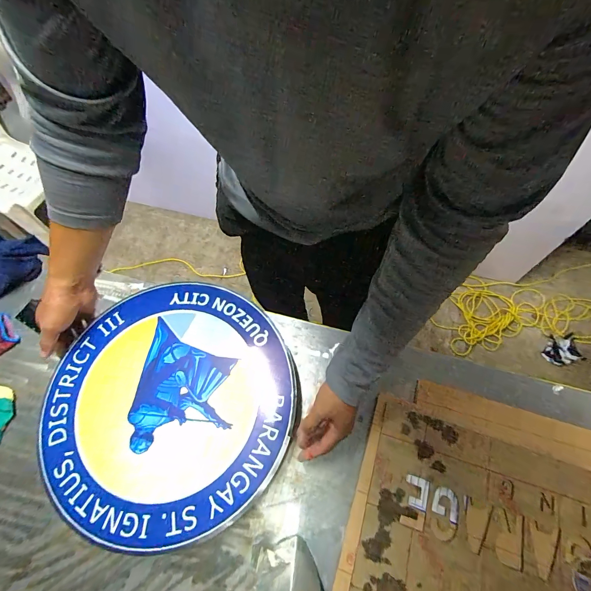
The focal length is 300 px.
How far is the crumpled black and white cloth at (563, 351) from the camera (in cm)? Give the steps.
Edges: (541, 356), (583, 356)
Real span ≈ 17.6 cm
Span in the image = 583 - 541 = 42 px
Depth = focal length · real span / span in the image = 300 · 17.6 / 42 = 125.7 cm
